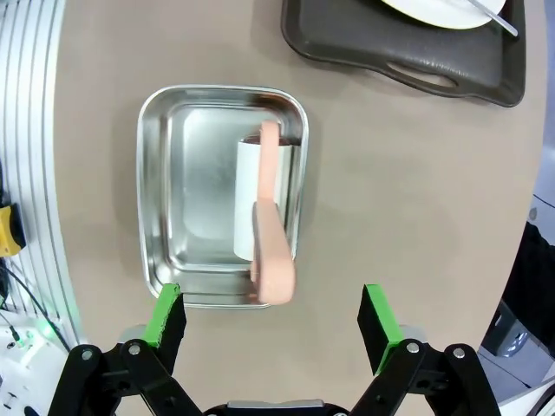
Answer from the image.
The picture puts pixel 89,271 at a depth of 30.2 cm.
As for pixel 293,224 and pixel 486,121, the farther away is pixel 486,121.
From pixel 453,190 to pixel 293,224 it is 20.0 cm.
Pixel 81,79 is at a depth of 24.2 cm.
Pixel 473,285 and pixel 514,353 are 128.6 cm apart.
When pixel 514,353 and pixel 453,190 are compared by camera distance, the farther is pixel 514,353.
